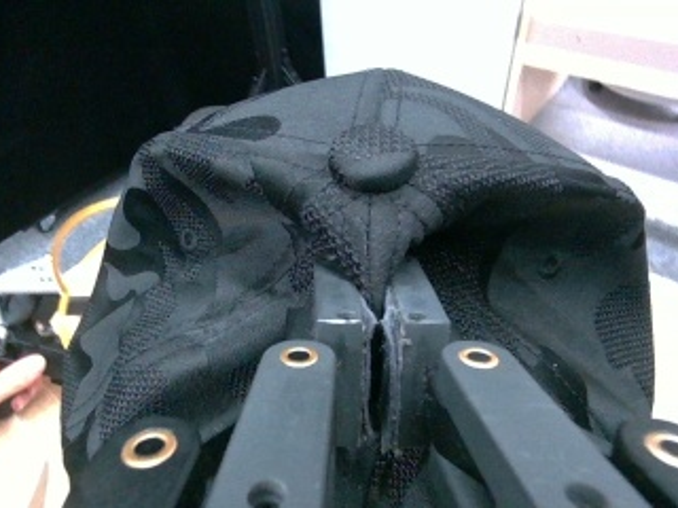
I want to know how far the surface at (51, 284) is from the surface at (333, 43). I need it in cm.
138.3
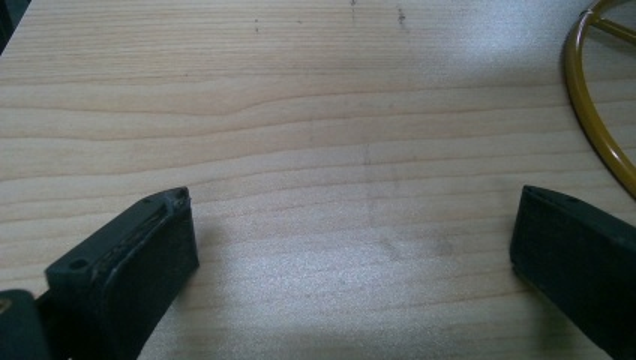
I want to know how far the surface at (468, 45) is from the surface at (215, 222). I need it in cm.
13.8
